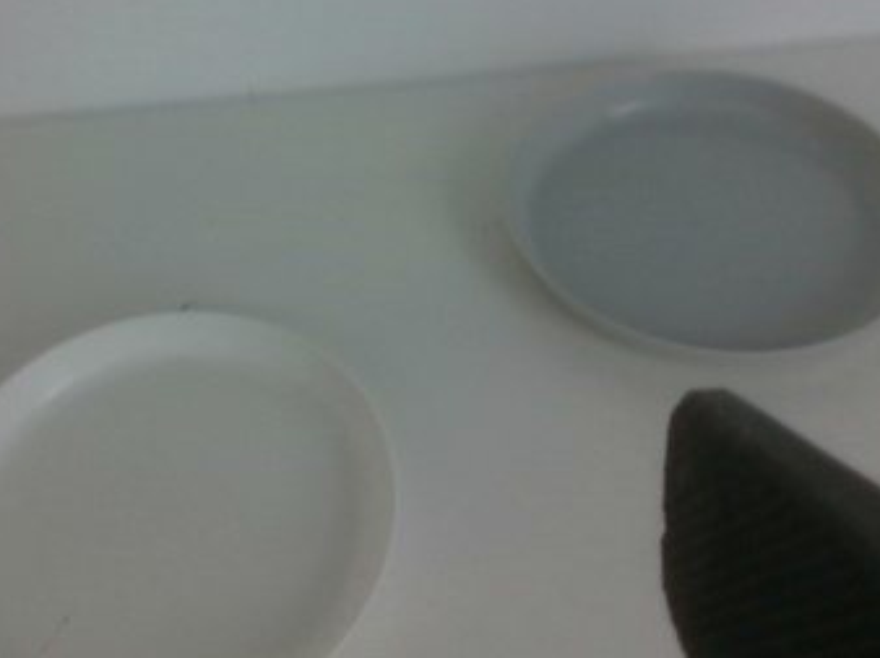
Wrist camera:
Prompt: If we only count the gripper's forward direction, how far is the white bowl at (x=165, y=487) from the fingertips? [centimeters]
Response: 30.5 cm or so.

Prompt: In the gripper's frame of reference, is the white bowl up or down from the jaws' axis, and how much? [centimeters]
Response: Jog 22.2 cm down.

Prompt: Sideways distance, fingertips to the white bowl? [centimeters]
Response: 5.2 cm to the left or so.

